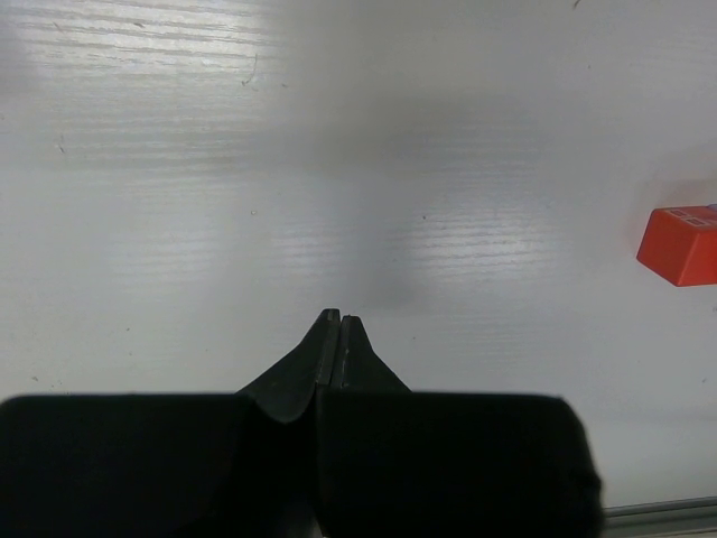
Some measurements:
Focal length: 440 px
Could you work out the distance between point <557, 307> and point <550, 326>? In millimeters, please. Number only.

13

Could you work out the distance between point <662, 450> and point <87, 229>? In millimeters, please. Number only.

402

Could you work out the distance between point <561, 73> and point <21, 24>? In millimeters, please. Number only.

205

